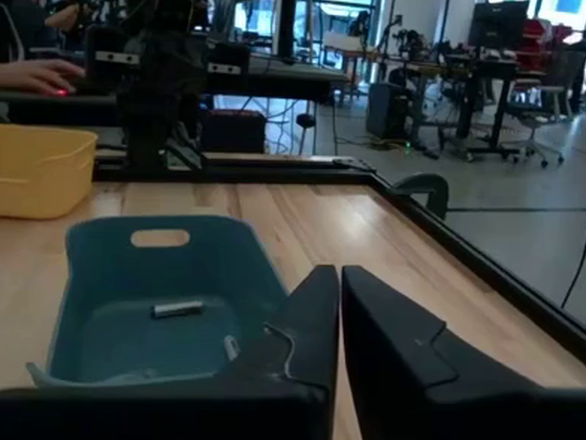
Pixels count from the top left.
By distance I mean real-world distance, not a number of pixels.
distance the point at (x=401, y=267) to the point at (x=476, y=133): 4.452 m
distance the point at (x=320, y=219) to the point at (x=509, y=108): 4.436 m
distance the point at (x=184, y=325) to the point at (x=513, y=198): 3.526 m
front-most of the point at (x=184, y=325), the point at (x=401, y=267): the point at (x=184, y=325)
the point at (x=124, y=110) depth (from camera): 0.684 m
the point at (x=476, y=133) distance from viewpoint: 4.593 m
